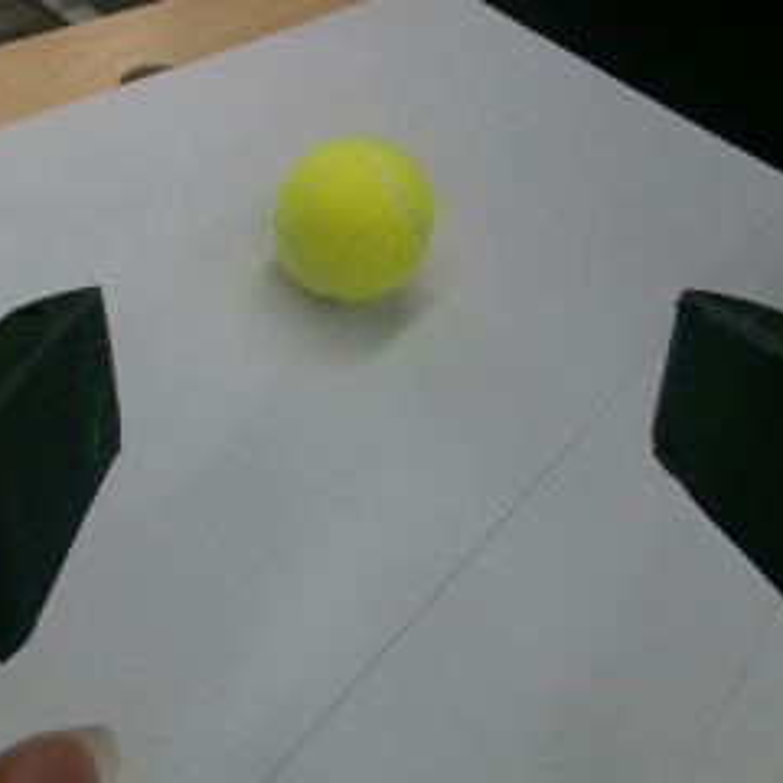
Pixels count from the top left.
The breadth of the loose ball at (353, 216) is about 6.4 cm.
The z-distance from the camera to the loose ball at (353, 216) is 26.8 cm.
